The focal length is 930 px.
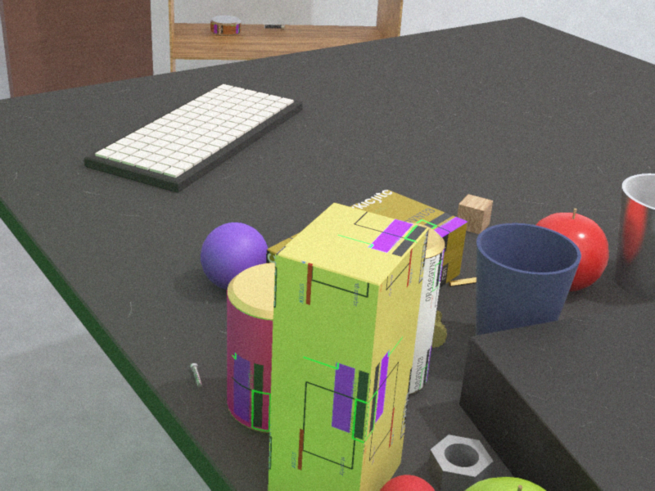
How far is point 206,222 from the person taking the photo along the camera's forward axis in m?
0.979

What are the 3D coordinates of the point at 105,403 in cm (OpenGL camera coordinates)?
(-45.3, -32.3, -189.1)

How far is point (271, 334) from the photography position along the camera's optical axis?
647 millimetres

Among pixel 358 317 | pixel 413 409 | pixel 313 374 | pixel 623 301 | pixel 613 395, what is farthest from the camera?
pixel 623 301

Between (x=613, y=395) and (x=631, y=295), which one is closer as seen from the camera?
(x=613, y=395)

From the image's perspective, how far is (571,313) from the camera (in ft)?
2.831

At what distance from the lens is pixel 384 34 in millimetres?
2588

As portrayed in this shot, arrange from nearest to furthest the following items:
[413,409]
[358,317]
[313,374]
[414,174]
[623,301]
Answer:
[358,317] → [313,374] → [413,409] → [623,301] → [414,174]

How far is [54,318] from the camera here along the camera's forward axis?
214.3cm

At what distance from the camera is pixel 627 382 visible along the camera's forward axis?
663 mm

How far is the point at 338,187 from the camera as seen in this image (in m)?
1.070

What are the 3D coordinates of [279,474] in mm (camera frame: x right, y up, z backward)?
(-32, -153, -621)

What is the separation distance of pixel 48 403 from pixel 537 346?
4.623 feet

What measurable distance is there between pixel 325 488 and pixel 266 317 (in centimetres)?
12.1

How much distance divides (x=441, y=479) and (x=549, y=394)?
9.6 cm

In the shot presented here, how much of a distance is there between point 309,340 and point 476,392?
7.92 inches

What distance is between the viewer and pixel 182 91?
1.316 meters

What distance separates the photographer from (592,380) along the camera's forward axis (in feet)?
2.178

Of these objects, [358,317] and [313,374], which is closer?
[358,317]

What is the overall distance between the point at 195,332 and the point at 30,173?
0.374m

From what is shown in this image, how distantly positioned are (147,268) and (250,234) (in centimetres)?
12.0

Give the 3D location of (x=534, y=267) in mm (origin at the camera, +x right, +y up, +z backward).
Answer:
(179, -19, -803)

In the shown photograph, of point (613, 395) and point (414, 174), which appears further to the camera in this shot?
point (414, 174)
